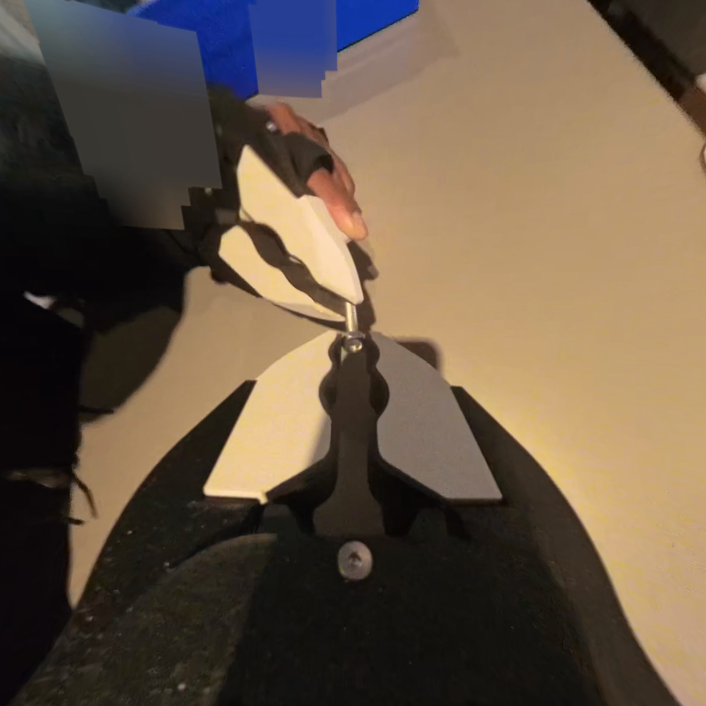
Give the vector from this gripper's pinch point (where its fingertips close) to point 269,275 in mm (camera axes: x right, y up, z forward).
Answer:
(-46, 32, 22)

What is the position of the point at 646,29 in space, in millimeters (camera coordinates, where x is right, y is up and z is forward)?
(240, 265, 243)

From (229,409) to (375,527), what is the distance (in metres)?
0.17

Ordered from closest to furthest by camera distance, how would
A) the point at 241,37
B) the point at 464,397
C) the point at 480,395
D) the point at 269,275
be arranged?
the point at 464,397 → the point at 269,275 → the point at 480,395 → the point at 241,37

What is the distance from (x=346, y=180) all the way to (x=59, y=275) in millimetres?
287

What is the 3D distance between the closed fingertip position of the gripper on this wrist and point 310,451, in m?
0.08

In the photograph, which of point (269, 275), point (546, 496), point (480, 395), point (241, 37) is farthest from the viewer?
point (241, 37)

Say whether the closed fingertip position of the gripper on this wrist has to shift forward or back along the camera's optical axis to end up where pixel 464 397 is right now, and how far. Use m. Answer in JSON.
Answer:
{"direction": "back", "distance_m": 0.053}

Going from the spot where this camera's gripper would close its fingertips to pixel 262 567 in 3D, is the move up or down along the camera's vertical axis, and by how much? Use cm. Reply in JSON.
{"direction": "down", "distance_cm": 4.5}

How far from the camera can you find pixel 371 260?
25.6cm

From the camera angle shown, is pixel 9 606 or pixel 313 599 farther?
pixel 9 606

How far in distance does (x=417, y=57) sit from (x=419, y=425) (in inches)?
15.37

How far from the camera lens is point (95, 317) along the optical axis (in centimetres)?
33.1

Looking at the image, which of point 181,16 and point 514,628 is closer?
point 514,628

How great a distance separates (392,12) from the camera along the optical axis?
309mm

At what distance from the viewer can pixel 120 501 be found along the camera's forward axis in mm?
263

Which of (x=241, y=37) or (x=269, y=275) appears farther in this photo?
(x=241, y=37)

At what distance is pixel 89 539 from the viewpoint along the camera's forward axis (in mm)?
261

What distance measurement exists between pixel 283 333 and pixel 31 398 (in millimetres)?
231

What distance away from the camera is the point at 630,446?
17.7 centimetres

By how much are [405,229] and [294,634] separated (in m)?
0.26

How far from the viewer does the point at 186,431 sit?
264 mm

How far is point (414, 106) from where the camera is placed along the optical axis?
0.28 m

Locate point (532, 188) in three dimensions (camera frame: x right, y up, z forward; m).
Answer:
(0.142, 0.130, 0.234)

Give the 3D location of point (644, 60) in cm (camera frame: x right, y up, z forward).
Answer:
(23.8, 23.9, 24.2)

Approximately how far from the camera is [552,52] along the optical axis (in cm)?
26.0

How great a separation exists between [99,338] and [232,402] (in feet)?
1.11
